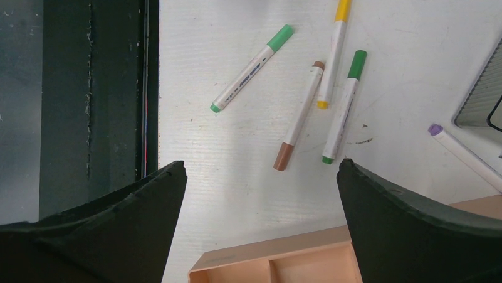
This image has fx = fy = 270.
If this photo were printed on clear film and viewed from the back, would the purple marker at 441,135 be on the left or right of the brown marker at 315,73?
Left
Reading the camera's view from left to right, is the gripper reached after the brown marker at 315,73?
No
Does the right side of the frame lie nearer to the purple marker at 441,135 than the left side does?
Yes
